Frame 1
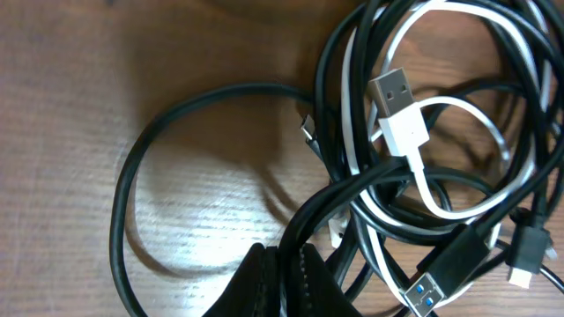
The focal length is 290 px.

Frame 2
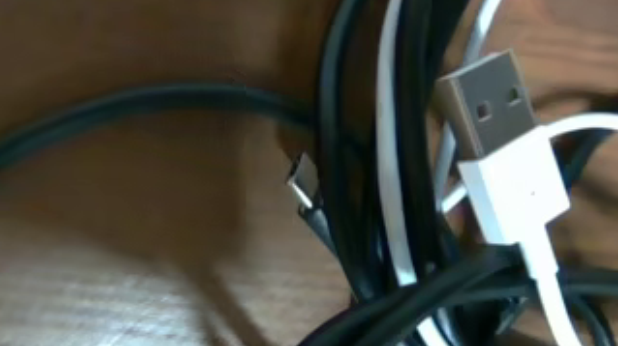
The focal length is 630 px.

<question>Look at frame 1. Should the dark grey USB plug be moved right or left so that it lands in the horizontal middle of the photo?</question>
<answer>Left</answer>
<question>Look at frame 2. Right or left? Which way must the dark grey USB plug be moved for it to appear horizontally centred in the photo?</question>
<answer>Left</answer>
